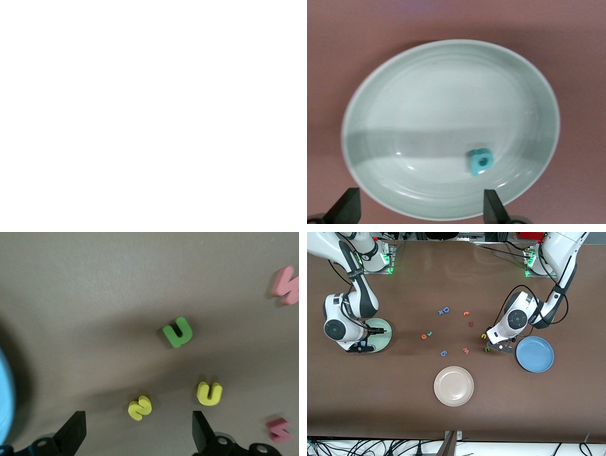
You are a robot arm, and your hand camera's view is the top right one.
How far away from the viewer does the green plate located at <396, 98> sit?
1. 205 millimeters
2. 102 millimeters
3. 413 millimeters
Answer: 1. 205 millimeters
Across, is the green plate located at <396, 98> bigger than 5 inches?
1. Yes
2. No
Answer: 1. Yes
